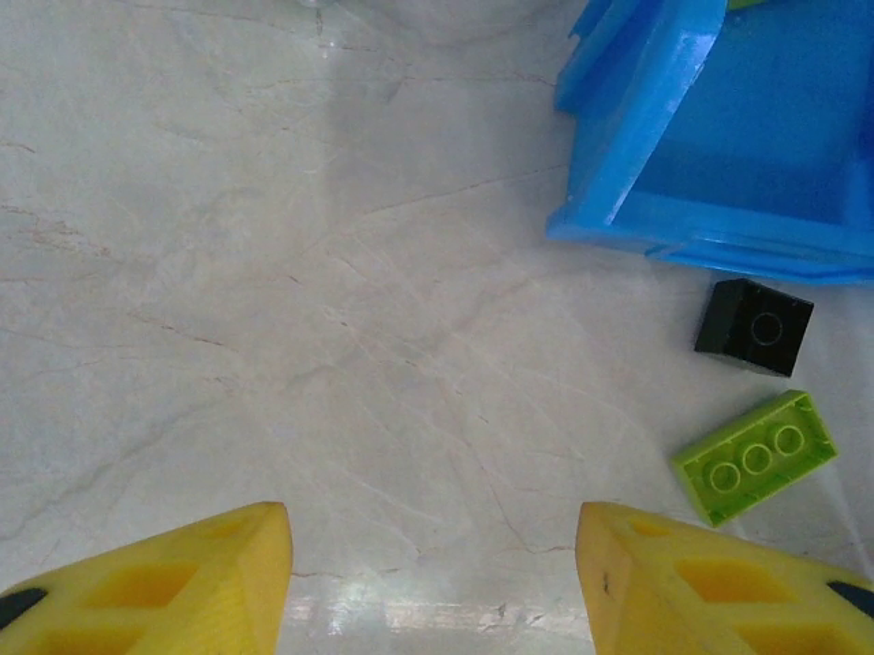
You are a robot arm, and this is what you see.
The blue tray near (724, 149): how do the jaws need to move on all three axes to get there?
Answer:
It needs 12.9 centimeters to the right, 4.1 centimeters up and 17.6 centimeters forward.
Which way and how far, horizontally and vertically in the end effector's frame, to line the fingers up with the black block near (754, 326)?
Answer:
The in-plane displacement from the gripper axis to the black block near (754, 326) amounts to 13.0 centimeters to the right and 2.0 centimeters down.
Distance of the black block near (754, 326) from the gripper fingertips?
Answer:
The fingertips are 18.0 centimeters from the black block near (754, 326).
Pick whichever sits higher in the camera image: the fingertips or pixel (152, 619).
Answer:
In the camera image, the fingertips appear higher than pixel (152, 619).
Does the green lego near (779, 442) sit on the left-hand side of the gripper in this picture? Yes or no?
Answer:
no
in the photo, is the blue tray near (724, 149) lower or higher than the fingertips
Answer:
The blue tray near (724, 149) is higher in the photo.
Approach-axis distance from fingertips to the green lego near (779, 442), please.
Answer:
Around 11.7 centimeters forward.
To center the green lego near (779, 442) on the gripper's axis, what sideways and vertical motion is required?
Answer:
To center the green lego near (779, 442) on the tool axis, the gripper moves 15.1 centimeters to the right and 7.3 centimeters down.
